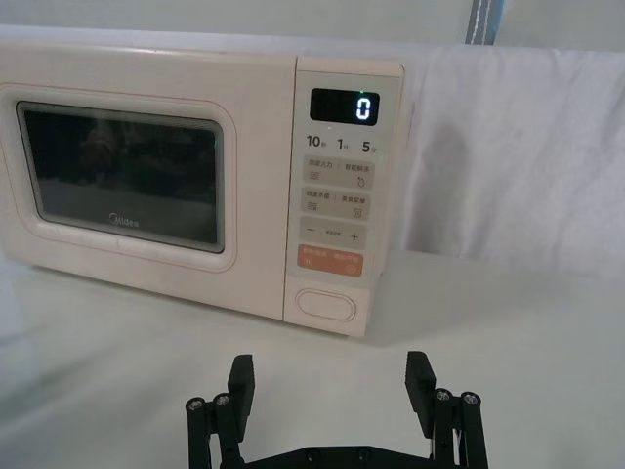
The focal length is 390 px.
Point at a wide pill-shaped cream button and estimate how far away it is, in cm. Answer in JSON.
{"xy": [326, 304], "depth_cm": 35.7}
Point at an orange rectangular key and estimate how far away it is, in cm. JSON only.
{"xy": [330, 261], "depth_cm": 34.0}
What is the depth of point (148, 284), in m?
0.41
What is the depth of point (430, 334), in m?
0.40
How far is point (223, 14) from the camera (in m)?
0.70
